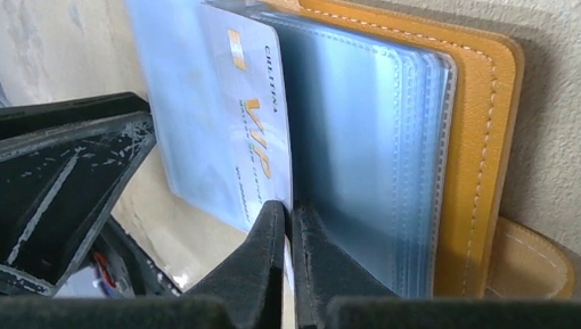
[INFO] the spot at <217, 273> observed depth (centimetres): 9.1
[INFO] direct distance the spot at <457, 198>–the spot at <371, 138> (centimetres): 2.4
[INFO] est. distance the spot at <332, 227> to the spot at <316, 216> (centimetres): 1.6
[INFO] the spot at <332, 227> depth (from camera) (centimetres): 14.1
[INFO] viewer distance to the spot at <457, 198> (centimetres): 10.8
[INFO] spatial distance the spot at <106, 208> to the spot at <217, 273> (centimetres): 13.4
